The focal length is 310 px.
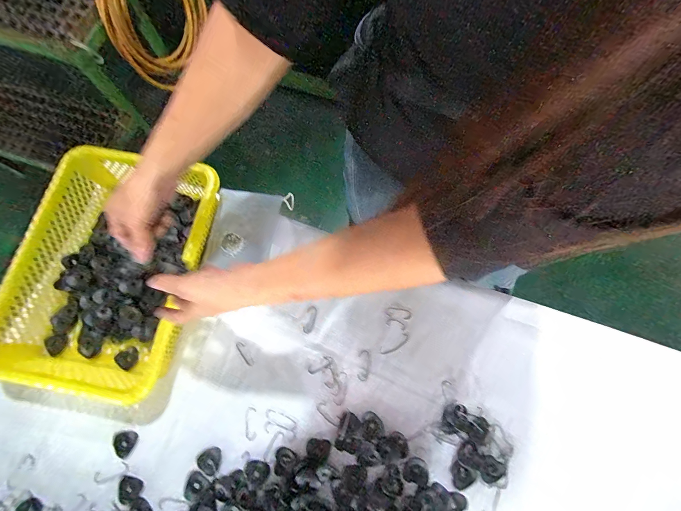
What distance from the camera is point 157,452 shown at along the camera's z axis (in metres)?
0.46

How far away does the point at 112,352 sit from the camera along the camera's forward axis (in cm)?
49.7

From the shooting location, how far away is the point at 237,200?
535 millimetres

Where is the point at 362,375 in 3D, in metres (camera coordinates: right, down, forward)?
(0.033, 0.187, 0.488)

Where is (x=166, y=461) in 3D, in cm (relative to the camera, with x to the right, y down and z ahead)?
(-25.4, 30.0, 45.7)

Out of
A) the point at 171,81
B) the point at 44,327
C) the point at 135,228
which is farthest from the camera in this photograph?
the point at 171,81

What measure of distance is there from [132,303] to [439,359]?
49.5 centimetres

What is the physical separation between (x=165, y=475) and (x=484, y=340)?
0.52 meters

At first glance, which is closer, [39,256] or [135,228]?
[135,228]

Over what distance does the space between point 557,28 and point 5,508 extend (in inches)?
34.17

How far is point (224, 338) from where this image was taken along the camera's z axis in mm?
503

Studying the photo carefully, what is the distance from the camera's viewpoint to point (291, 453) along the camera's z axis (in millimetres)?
454

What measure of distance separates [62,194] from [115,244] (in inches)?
4.13

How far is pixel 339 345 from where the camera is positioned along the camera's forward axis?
1.642ft

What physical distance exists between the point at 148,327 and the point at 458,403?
19.37 inches

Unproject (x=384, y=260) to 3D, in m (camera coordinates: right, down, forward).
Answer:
(0.034, 0.004, 0.242)

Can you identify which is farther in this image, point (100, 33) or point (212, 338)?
point (100, 33)

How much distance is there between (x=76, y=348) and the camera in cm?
50.4

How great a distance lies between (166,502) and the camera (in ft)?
1.44

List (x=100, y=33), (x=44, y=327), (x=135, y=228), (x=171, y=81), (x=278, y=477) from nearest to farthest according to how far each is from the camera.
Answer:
1. (x=135, y=228)
2. (x=278, y=477)
3. (x=44, y=327)
4. (x=100, y=33)
5. (x=171, y=81)

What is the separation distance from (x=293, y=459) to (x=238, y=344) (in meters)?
0.18

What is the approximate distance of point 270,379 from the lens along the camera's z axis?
1.591ft

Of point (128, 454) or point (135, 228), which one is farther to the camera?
point (128, 454)
